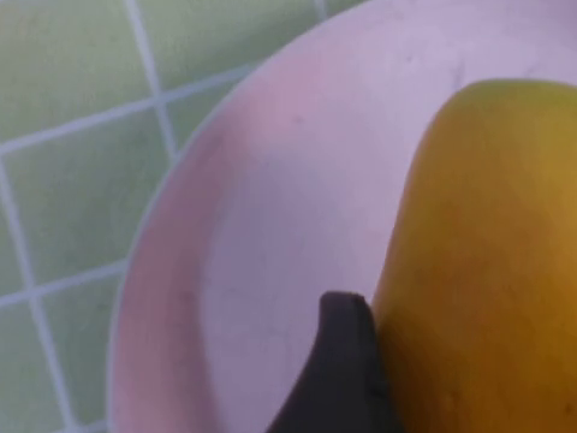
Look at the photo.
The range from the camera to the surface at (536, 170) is four inches.
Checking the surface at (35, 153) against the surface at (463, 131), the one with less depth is the surface at (463, 131).
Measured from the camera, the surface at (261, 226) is seven inches away.
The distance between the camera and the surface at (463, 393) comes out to four inches.
